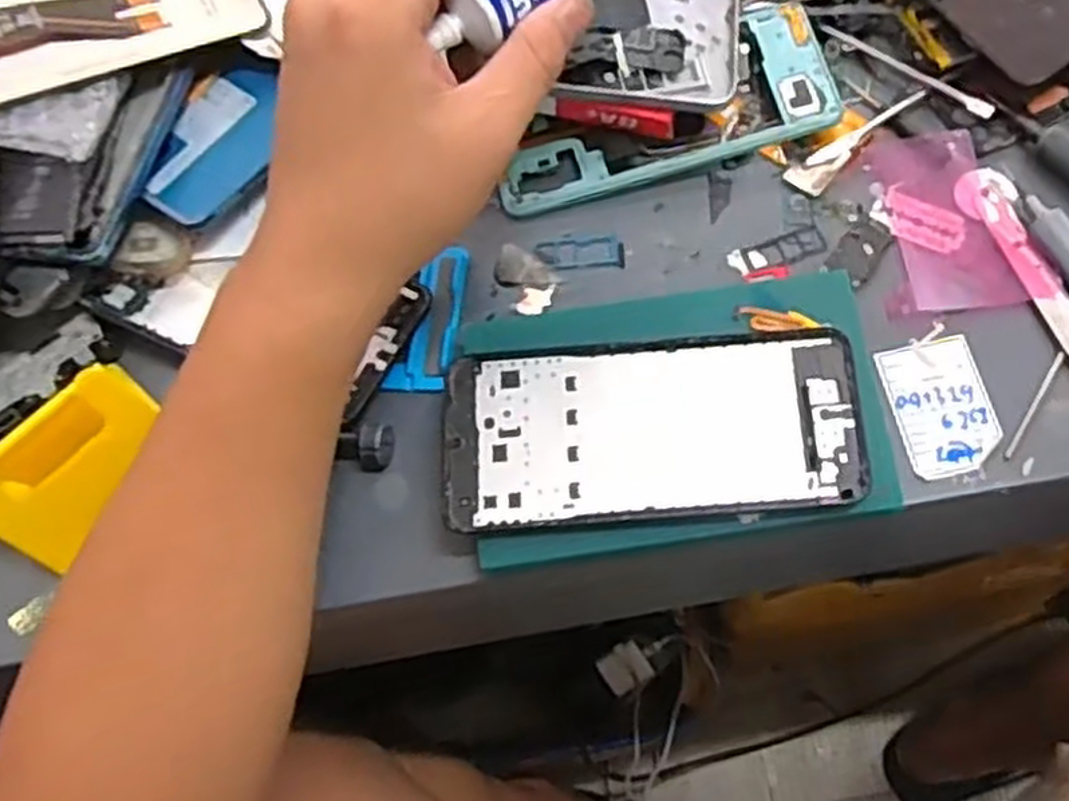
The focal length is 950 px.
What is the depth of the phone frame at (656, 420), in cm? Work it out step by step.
Opposite edges: (444, 451), (860, 418)
Physical span ≈ 16.4 cm
Span in the image = √((860 − 444)² + (451 − 418)²) = 417 px
Depth = focal length × physical span / span in the image = 950 × 16.4 / 417 = 37.4 cm
